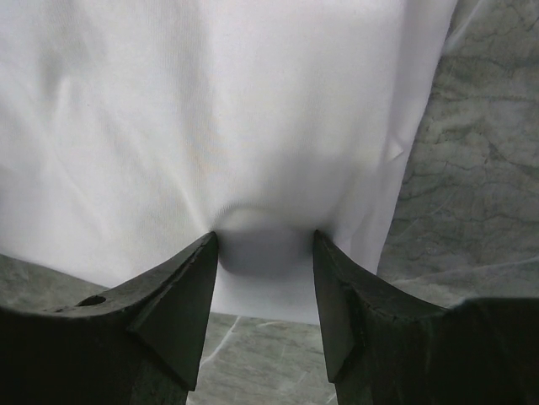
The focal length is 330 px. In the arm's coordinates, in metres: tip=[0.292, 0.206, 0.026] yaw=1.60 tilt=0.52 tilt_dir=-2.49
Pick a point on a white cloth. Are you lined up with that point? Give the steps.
White cloth: pixel (163, 122)
Where the gripper would land: (264, 241)
Gap right in the image ~ -0.039 m
Gap up in the image ~ 0.052 m
Image right, in the arm's axes = (cos(yaw), sin(yaw)) = (cos(1.60), sin(1.60)) = (-0.029, 1.000)
Image up, in the arm's axes = (-sin(yaw), cos(yaw)) = (-1.000, -0.029)
Move = gap right * image right + gap up * image up = -0.039 * (-0.029, 1.000) + 0.052 * (-1.000, -0.029) = (-0.051, -0.041) m
Target = tip + move = (0.292, 0.206) + (-0.051, -0.041) = (0.241, 0.165) m
Length of the move = sqrt((-0.051)**2 + (-0.041)**2) = 0.065 m
Lined up (within 0.02 m)? 0.065 >= 0.02, so no
